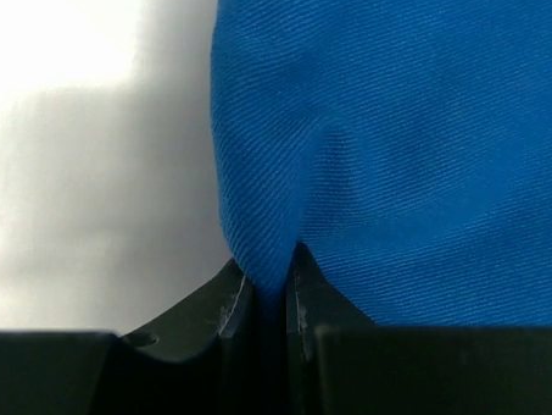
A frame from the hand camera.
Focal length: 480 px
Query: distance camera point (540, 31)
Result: 6.5 in
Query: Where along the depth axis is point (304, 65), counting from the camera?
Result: 5.3 in
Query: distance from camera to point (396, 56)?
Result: 6.0 in
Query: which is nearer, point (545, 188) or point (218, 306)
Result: point (218, 306)
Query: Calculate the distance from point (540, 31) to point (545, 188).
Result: 2.3 in
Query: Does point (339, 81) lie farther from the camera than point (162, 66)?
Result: no
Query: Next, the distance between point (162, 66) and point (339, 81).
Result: 3.8 in
